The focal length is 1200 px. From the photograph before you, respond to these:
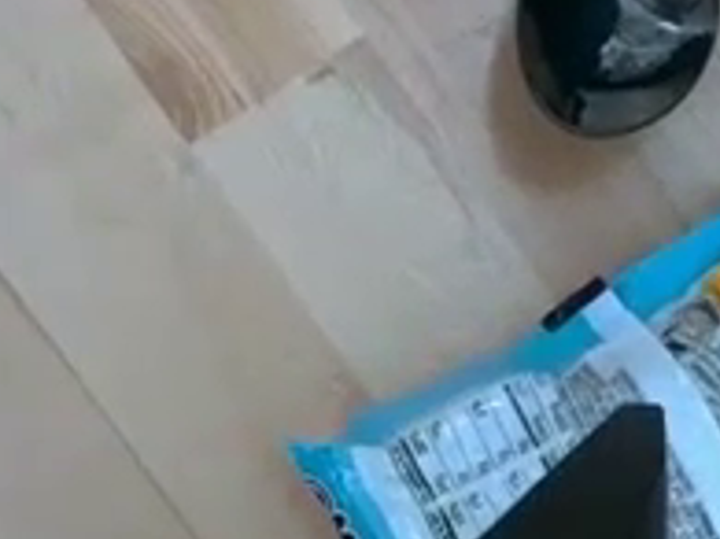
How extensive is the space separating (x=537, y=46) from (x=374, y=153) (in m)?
0.045

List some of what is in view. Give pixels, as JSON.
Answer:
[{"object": "small blue snack packet", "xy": [566, 437]}]

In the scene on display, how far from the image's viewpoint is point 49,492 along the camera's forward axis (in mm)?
257

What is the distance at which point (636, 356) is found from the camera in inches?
8.97

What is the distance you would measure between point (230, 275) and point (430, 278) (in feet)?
0.135

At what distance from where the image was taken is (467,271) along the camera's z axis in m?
0.263

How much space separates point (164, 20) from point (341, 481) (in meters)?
0.106

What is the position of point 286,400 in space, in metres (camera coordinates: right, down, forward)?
(-0.014, 0.027, 0.260)

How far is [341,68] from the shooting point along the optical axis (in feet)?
0.877

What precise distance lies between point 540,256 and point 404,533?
0.231 ft

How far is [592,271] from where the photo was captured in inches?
10.36

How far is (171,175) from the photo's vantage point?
0.867 feet

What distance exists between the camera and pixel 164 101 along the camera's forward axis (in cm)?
26.6

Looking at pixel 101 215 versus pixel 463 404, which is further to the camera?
pixel 101 215

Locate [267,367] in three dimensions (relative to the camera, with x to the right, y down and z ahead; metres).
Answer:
(-0.018, 0.020, 0.260)

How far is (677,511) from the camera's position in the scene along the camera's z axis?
0.701 ft
